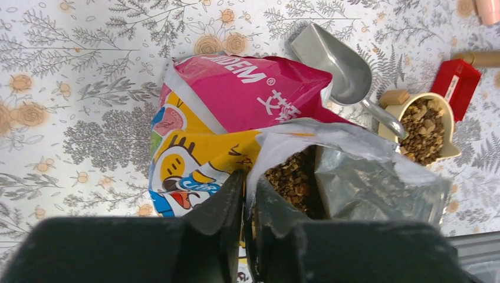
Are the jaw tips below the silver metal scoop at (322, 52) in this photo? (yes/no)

Yes

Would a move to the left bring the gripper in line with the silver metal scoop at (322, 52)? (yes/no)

No

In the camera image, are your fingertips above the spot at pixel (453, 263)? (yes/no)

Yes

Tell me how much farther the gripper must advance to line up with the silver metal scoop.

Approximately 28.9 cm

